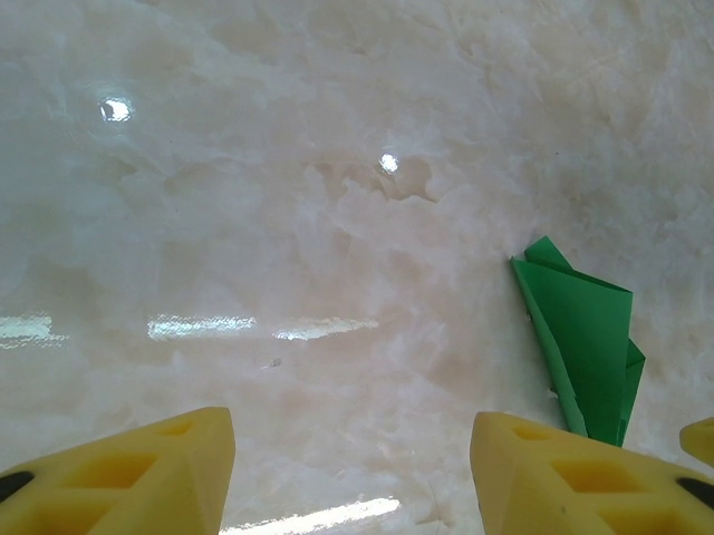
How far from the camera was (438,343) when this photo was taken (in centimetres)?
26.0

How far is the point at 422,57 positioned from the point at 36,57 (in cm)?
20.2

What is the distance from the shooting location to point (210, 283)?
0.658ft

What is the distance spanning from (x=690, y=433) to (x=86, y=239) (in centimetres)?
32.2

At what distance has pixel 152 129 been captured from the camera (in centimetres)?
19.4

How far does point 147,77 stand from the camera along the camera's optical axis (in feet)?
0.640

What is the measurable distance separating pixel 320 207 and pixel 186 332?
3.57 inches

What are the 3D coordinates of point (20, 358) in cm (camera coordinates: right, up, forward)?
(-12.5, -3.3, 16.5)

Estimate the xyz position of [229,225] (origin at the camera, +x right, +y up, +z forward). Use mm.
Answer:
(-57, 22, 207)

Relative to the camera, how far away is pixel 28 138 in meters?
0.172

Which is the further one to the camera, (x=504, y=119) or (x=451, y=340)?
(x=504, y=119)

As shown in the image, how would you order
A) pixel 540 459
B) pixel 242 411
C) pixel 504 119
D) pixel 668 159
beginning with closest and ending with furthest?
1. pixel 540 459
2. pixel 242 411
3. pixel 504 119
4. pixel 668 159

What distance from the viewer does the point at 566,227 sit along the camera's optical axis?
32.3 centimetres

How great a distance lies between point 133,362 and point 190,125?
10.9cm

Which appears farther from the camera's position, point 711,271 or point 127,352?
point 711,271

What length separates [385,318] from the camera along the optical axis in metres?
0.244

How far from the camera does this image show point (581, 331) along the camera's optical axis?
0.872ft
